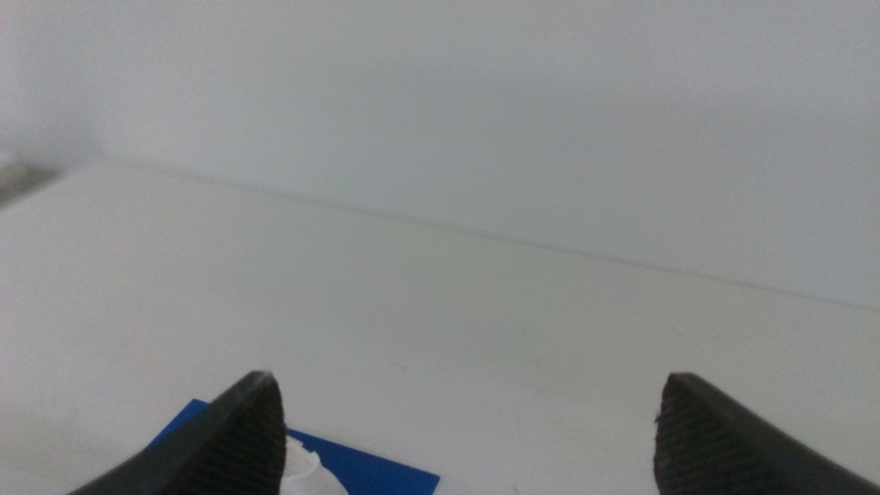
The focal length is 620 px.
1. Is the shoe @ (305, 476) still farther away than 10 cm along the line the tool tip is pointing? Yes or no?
Yes
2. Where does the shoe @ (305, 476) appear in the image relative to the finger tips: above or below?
In the image, the shoe @ (305, 476) is below the finger tips.
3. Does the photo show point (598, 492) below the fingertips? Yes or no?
Yes.
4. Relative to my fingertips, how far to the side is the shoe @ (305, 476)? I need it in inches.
Around 3.3 in left.
